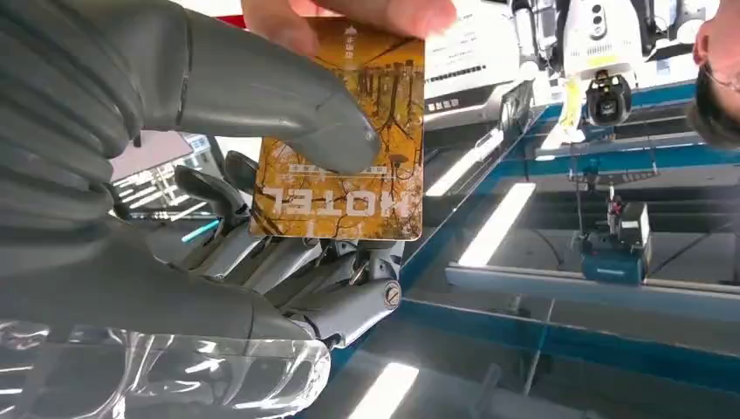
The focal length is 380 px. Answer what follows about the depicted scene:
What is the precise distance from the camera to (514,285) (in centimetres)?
225.8

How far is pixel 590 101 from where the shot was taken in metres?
1.723

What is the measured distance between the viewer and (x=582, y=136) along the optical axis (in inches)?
66.54

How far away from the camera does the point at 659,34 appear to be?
4.760 feet

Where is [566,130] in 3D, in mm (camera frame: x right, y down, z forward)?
(888, -373, 1700)

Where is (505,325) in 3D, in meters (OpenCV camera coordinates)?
(0.726, 0.604, 2.022)

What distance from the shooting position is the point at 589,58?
1528 millimetres

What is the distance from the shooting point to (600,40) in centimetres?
148.4

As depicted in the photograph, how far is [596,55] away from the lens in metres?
1.511

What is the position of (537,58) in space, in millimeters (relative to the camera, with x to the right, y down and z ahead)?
(760, -700, 1704)

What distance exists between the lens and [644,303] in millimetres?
1859

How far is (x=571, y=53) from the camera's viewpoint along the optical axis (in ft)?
5.092

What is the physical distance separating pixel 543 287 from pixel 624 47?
1.286 m
